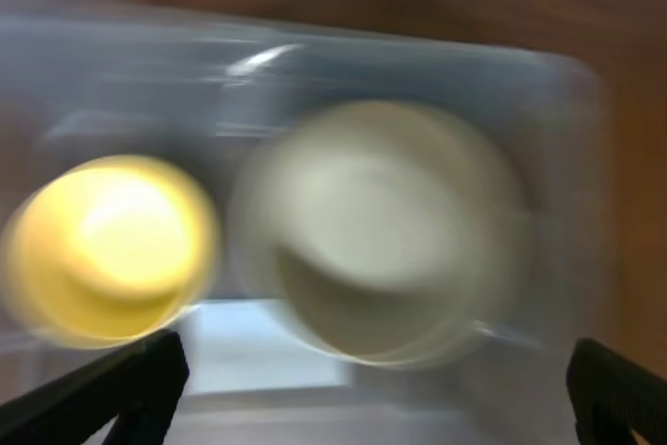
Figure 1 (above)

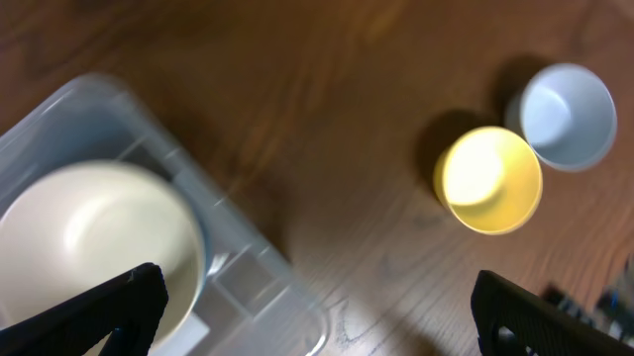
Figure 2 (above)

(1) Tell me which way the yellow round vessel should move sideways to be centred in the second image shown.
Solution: left
